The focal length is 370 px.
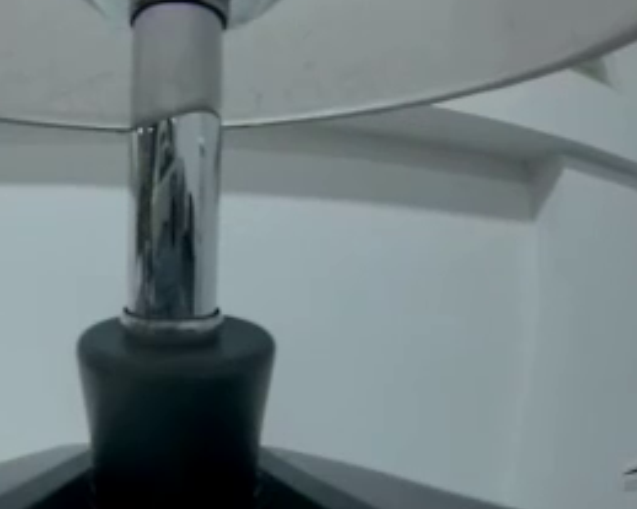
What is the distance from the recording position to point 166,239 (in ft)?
0.23

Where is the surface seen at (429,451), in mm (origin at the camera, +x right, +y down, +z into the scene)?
(255, 408, 771)

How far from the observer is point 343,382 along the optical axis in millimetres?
724

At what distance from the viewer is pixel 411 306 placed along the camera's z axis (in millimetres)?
782

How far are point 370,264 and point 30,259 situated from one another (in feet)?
2.21

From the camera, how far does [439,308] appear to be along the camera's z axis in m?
0.80

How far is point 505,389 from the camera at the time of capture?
0.84 meters

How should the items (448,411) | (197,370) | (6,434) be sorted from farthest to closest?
(448,411) → (6,434) → (197,370)

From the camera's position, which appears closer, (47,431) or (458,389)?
(47,431)

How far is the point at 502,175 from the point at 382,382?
543 mm

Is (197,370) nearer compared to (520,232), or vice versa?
(197,370)

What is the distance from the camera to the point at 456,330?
81.0cm

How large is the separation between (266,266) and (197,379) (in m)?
0.64

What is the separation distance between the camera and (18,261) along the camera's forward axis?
1.821 feet

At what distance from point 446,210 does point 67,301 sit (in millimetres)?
797

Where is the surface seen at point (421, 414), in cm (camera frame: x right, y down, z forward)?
(22.7, 32.4, 77.1)

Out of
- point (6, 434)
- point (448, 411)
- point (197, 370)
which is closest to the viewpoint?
point (197, 370)

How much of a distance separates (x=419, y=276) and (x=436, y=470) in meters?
0.42

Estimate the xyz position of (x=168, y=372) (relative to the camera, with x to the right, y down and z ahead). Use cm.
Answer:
(-2.7, 2.2, 6.2)

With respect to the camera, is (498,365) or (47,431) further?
(498,365)

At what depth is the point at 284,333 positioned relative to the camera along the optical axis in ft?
2.29

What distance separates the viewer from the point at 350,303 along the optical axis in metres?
0.74

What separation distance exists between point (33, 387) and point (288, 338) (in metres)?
0.51
